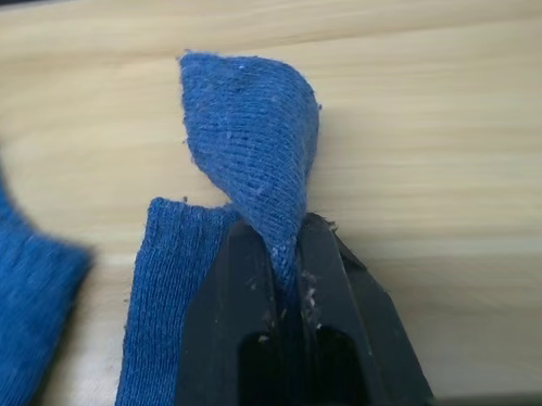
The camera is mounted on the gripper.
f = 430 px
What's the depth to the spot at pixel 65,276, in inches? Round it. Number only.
5
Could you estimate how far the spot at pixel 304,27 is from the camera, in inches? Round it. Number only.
6
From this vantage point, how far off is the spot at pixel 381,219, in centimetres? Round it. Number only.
12
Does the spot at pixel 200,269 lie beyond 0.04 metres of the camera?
Yep.
